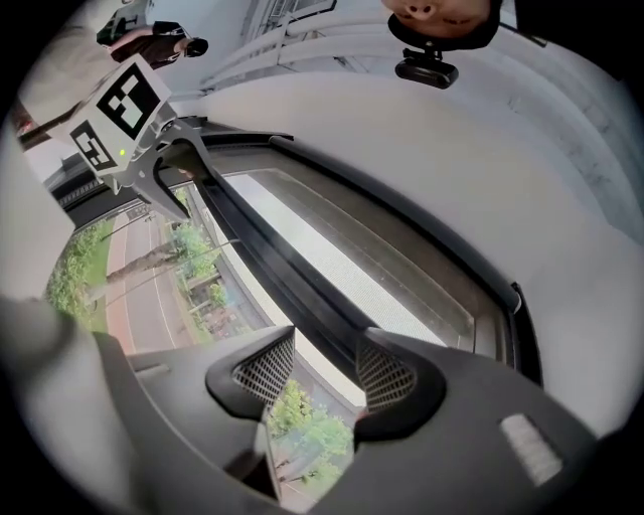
Input: Depth-wise, the point at (415, 133) or the bar located at (253, 242): which comes first?
Output: the bar located at (253, 242)
Input: What's the depth of the point at (275, 334) in this frame? A rough figure will do. Don't use digits.
Output: eighty-three millimetres
Input: Where along the depth axis is the point at (417, 138), counting from the camera? A rough figure will do. Don't use digits.
Output: three hundred three millimetres
Input: Under 50 millimetres from the camera, the point at (289, 340)?
Output: no
Input: Say how far the point at (275, 334) is from the point at (417, 138). A rough figure will do. Don't use digits.
Output: four hundred ninety-four millimetres
